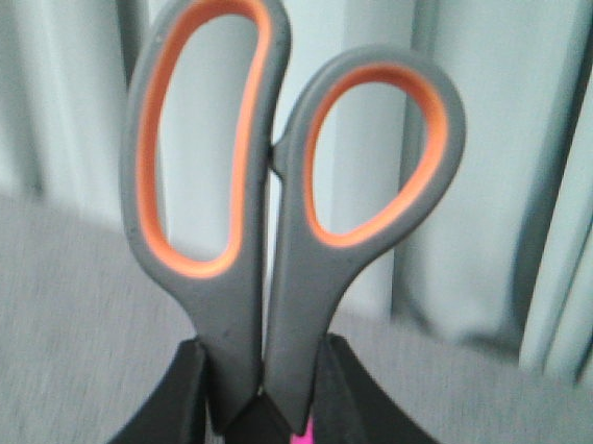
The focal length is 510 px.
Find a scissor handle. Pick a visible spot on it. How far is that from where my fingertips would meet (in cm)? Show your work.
Where the fingertips would meet: pixel (266, 378), depth ≈ 11.7 cm
Scissor handle: pixel (219, 291), depth ≈ 11.0 cm
Forward = object depth − fingertip depth = 11.0 − 11.7 = -0.7 cm
Right of the fingertips ≈ -1.0 cm
Down from the fingertips ≈ -2.1 cm
Total distance = √(forward² + right² + down²) = √((-0.7)² + (-1.0)² + (-2.1)²) = 2.4 cm
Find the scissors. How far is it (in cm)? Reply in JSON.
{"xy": [261, 396], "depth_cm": 11.4}
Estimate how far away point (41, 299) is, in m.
0.470
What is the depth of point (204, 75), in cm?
45.1
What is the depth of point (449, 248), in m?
0.466
